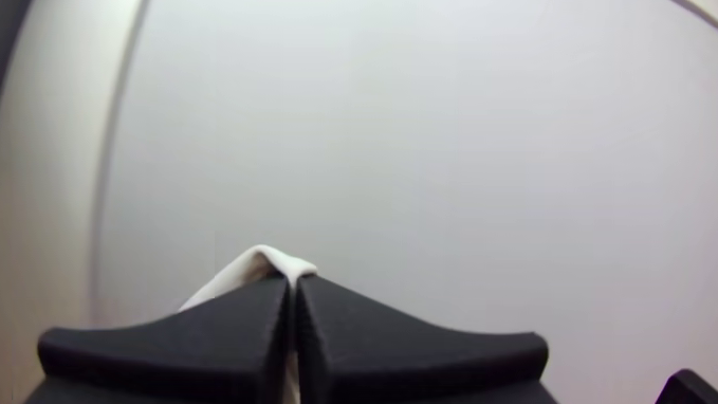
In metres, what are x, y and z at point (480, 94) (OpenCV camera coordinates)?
(0.215, -0.179, 0.588)

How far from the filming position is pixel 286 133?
612 millimetres

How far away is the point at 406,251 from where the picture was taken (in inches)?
23.44

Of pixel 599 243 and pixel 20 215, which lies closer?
pixel 599 243

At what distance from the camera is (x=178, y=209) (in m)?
0.62

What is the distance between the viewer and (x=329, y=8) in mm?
610

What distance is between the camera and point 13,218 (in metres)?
0.65

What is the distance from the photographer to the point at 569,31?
57.0cm

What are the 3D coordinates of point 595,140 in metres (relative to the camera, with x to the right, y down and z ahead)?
(0.447, -0.104, 0.567)

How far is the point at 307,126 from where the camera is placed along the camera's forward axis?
610mm

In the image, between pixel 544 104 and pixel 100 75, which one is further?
pixel 100 75

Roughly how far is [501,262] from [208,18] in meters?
0.72

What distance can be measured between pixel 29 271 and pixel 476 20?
1182 mm

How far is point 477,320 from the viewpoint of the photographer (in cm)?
58.9

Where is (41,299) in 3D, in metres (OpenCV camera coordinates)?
(-0.775, 0.266, 0.632)

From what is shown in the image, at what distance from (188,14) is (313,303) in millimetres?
779

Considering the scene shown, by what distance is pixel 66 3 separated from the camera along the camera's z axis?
2.204ft

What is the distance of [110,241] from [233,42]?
0.49 metres

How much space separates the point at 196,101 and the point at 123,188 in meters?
0.24

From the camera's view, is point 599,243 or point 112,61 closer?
point 599,243

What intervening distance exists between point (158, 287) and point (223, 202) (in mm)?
223
